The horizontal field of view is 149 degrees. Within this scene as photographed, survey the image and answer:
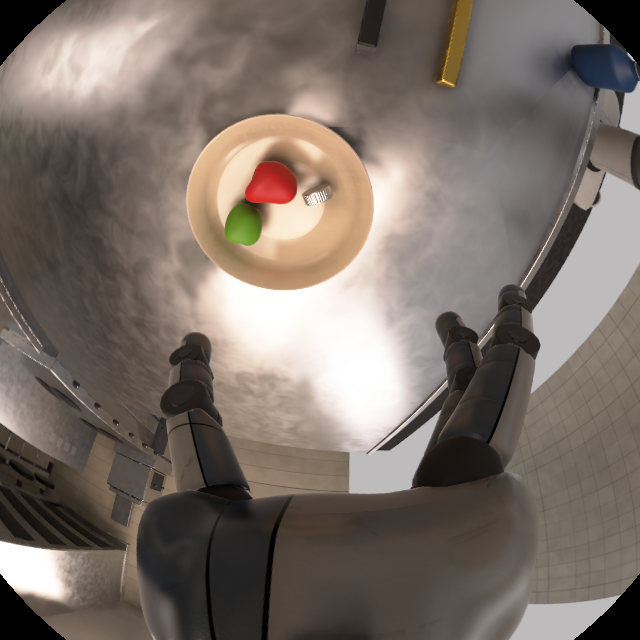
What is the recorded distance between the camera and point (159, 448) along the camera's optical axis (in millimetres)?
1900

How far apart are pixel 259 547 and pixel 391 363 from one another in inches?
20.30

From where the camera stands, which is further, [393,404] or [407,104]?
[393,404]

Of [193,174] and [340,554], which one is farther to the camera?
[193,174]

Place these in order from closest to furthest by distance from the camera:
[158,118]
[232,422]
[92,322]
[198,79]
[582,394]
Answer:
[198,79]
[158,118]
[92,322]
[232,422]
[582,394]

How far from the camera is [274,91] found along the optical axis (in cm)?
18.8

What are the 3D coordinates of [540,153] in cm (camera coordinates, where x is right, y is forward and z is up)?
(30.6, 18.5, 23.1)

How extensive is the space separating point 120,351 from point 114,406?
1.412 metres

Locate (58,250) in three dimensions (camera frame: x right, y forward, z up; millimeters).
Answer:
(-611, 322, 162)

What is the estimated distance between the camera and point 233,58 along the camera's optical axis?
0.500 ft

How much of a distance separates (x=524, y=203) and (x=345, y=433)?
830mm

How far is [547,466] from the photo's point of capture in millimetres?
1677

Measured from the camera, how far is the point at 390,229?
30.6 cm

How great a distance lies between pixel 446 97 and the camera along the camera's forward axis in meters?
0.173

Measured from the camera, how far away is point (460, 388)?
77 mm

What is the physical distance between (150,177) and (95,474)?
3.824 m

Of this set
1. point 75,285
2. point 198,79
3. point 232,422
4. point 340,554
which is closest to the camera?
point 340,554

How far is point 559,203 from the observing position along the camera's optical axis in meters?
0.224

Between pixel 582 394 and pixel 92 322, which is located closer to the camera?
pixel 92 322

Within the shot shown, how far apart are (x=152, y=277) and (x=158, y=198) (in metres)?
0.160

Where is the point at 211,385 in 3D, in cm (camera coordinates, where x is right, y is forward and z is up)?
(-5.1, 10.4, -3.1)

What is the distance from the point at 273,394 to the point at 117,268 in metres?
0.487

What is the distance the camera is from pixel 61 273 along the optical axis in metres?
0.368
